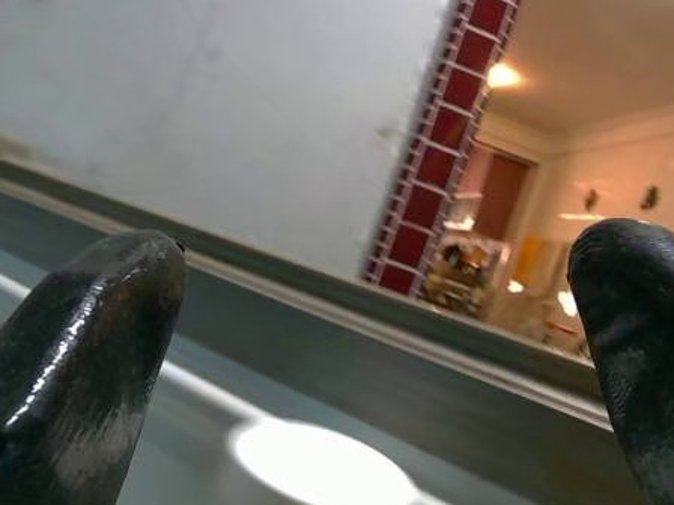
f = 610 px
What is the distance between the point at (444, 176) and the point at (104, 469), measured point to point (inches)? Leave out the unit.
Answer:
32.8
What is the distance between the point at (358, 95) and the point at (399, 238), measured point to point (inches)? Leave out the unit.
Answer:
8.6
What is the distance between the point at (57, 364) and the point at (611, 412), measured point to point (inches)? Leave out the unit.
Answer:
3.0
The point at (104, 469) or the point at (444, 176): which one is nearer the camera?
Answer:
point at (104, 469)
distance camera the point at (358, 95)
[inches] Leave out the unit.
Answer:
34.6
